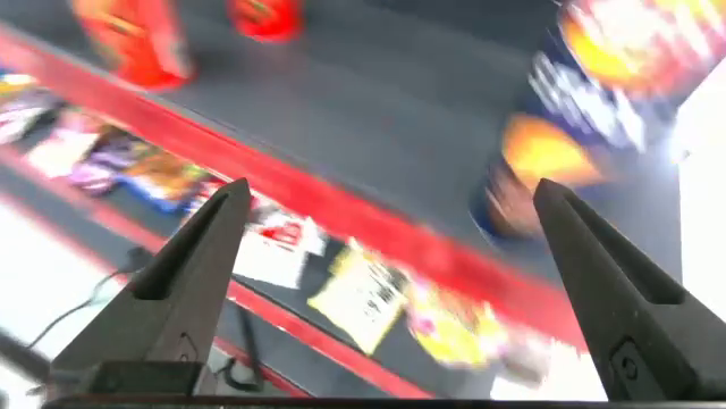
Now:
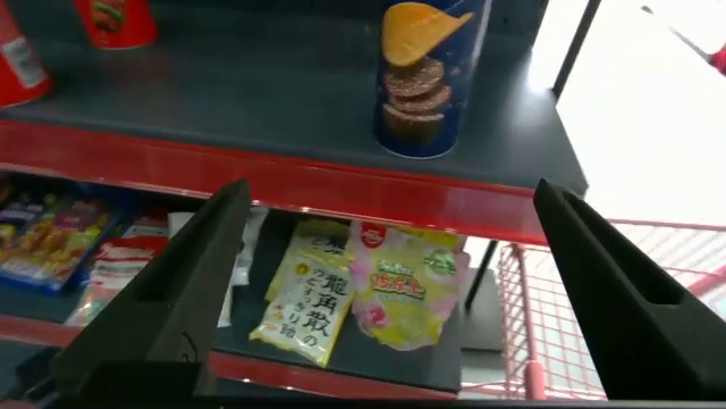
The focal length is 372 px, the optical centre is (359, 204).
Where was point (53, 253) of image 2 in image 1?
[172, 179]
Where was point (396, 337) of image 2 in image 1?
[439, 349]
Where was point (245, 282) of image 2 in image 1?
[319, 253]
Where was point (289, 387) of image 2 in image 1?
[335, 360]
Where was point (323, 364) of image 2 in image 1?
[369, 350]
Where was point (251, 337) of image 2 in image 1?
[309, 303]
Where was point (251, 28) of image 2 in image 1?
[379, 30]
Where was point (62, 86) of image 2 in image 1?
[204, 74]
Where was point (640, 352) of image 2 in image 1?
on the gripper
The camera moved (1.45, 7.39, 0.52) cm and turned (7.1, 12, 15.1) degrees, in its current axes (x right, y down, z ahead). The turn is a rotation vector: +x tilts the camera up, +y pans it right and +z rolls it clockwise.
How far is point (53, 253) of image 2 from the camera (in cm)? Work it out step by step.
Same point in image 1: (172, 179)
Lens distortion: small
Corrected for the turn = (172, 179) rotated by (-7.1, -12, -15.1) degrees = (66, 293)
Parallax in y = 293 - 253 = 40 px
Pixels from centre = 293 - 204 = 89 px
Depth = (focal length × move down - pixels from centre × move ahead) / parallax = (372 × 7.39 - 89 × 0.52) / 40 = (2749.08 - 46.28) / 40 = 2702.8 / 40 = 67.6 cm
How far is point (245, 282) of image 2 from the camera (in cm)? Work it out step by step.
Same point in image 1: (319, 253)
Lens distortion: small
Corrected for the turn = (319, 253) rotated by (-7.1, -12, -15.1) degrees = (258, 324)
Parallax in y = 324 - 282 = 42 px
Pixels from centre = 324 - 204 = 120 px
Depth = (focal length × move down - pixels from centre × move ahead) / parallax = (372 × 7.39 - 120 × 0.52) / 42 = (2749.08 - 62.4) / 42 = 2686.68 / 42 = 64.0 cm
